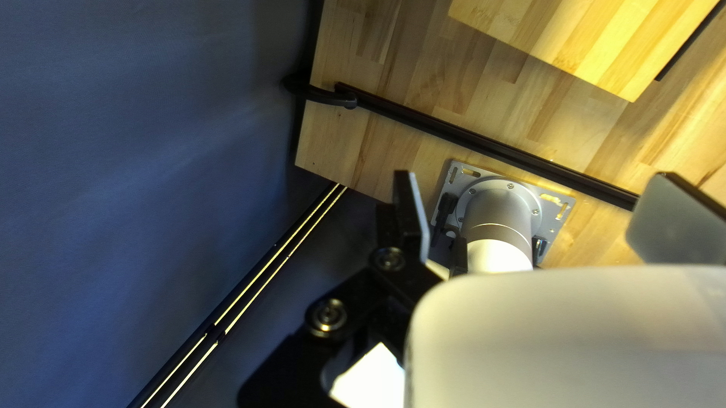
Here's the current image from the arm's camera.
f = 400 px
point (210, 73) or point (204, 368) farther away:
Point (204, 368)
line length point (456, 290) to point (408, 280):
2.2 cm
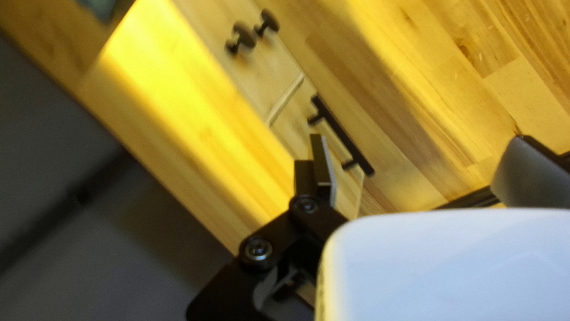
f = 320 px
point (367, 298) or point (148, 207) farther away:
Point (148, 207)
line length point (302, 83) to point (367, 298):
38.1 cm
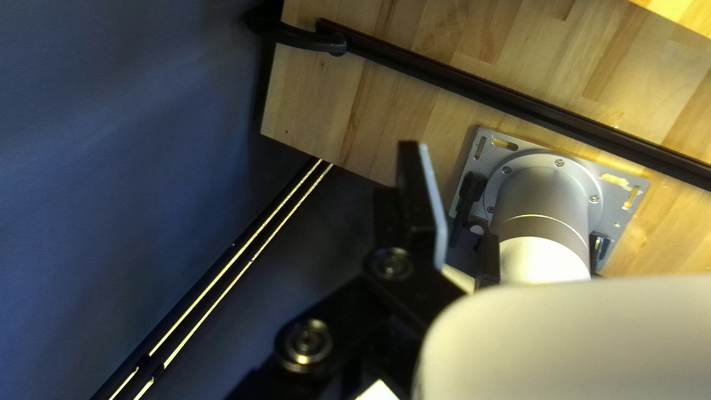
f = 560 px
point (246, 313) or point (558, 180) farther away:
Point (246, 313)
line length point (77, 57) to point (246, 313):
49.1 cm
